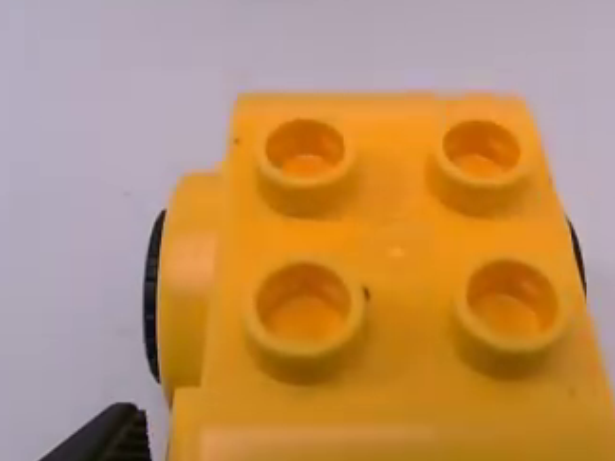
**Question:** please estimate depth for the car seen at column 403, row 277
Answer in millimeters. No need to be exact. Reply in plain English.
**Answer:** The distance between the lens and the car seen at column 403, row 277 is 69 millimetres.

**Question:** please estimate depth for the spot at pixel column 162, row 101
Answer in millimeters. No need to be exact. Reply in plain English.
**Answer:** The distance between the lens and the spot at pixel column 162, row 101 is 178 millimetres.

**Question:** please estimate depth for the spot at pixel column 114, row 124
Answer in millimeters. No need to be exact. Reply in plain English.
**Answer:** The distance between the lens and the spot at pixel column 114, row 124 is 173 millimetres.

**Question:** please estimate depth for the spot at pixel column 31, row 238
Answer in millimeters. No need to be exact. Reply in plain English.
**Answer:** The distance between the lens and the spot at pixel column 31, row 238 is 154 millimetres.

